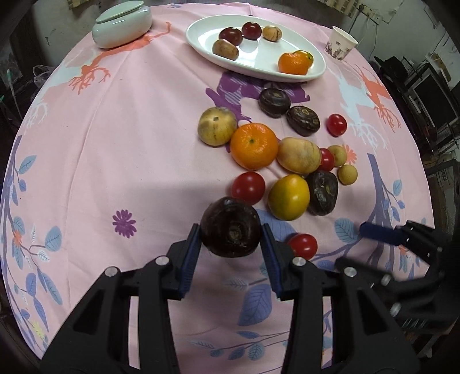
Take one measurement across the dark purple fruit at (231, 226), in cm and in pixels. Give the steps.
True size ≈ 4.0 cm
Edges: (219, 256), (242, 201)
Size in pixels = √((242 - 219)² + (256 - 201)²) = 60 px
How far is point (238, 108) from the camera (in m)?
0.202
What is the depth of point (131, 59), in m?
0.210
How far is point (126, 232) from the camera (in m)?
0.141
